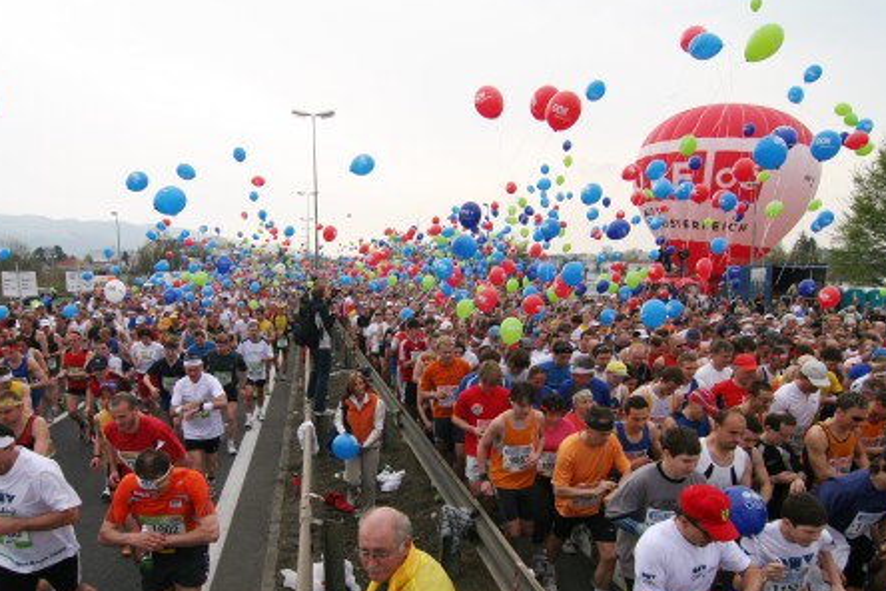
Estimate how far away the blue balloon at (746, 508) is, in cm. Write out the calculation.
Edge pixels: (737, 485), (749, 537)
Physical size ≈ 32.7 cm
Size in the image = √((749 - 737)² + (537 - 485)²) = 53 px
Focal length ≈ 630 px
Distance from the camera = focal length × physical size / size in the image = 630 × 32.7 / 53 = 388.7 cm
